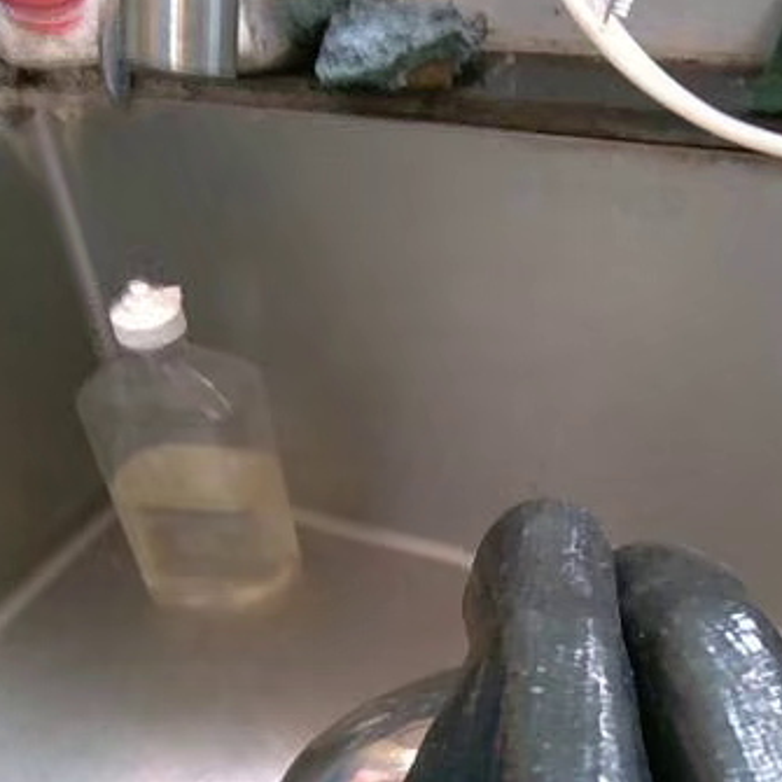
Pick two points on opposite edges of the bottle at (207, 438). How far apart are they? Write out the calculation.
True size ≈ 8.0 cm
Edge pixels: (105, 476), (269, 416)
Size in pixels = √((269 - 105)² + (476 - 416)²) = 175 px
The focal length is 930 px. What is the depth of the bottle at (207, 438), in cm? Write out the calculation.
Depth = focal length · true size / size in pixels = 930 · 8.0 / 175 = 42.5 cm
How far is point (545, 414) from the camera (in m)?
0.403
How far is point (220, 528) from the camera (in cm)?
43.1
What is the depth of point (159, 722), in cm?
41.5
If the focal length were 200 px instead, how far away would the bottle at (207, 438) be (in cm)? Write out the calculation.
Depth = focal length · true size / size in pixels = 200 · 8.0 / 175 = 9.1 cm
